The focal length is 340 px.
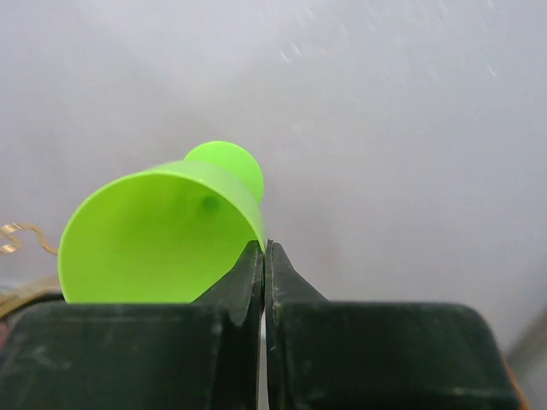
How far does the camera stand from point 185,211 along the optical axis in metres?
0.182

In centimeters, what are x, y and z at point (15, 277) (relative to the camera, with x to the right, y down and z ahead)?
(-47.3, 12.8, 62.0)

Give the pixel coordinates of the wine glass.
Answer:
[162,231]

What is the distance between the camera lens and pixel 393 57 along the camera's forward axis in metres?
0.348

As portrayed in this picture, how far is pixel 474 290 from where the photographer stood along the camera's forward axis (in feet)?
1.641

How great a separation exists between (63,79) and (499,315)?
705mm

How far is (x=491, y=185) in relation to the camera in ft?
1.339

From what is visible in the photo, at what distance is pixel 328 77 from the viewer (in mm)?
368

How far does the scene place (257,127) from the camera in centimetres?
41.0

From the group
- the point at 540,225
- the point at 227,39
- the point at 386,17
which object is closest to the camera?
the point at 386,17

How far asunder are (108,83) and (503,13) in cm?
42.8

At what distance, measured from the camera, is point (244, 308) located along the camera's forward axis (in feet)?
0.246

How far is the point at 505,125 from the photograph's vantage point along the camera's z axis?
0.369 metres

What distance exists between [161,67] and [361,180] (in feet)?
0.908

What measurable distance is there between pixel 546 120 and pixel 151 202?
41.9 centimetres

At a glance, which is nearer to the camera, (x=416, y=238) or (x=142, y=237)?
(x=142, y=237)

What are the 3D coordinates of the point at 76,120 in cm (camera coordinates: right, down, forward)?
(-25.2, -11.5, 43.6)

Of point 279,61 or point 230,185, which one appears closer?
point 230,185
